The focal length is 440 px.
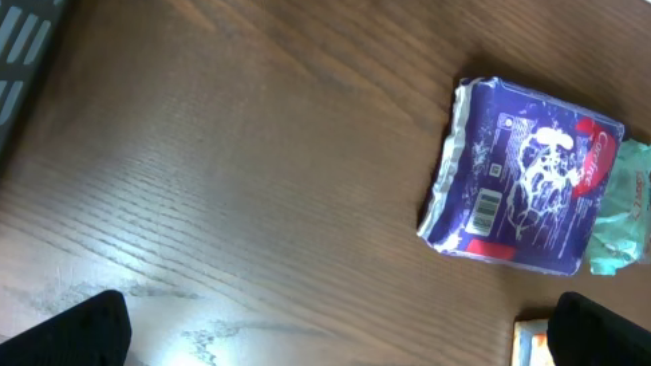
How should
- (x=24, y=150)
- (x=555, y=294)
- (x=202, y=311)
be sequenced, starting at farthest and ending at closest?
(x=555, y=294), (x=202, y=311), (x=24, y=150)

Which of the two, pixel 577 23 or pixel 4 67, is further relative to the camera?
pixel 577 23

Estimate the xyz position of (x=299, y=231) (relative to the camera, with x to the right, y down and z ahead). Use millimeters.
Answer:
(-20, 37, 337)

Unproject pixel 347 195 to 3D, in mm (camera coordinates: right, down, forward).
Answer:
(17, 9, 339)

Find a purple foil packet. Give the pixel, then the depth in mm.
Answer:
[521, 183], 300 mm

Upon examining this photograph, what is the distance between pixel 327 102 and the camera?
324 millimetres

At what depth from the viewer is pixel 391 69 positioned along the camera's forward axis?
1.080 feet

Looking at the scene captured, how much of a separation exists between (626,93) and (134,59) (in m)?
0.406

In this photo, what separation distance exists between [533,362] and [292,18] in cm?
34.5

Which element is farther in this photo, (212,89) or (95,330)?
(212,89)

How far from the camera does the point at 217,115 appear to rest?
0.310m

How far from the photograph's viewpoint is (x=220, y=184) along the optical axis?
0.319 meters

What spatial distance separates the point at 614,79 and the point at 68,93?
0.433 meters

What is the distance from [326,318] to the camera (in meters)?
0.354

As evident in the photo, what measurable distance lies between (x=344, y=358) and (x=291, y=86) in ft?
0.734

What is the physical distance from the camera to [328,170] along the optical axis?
1.093 feet

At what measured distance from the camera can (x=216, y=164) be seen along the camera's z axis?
31.6 centimetres

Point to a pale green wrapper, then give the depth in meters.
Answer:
(628, 209), 0.344 meters

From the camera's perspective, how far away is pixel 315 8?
0.311 metres
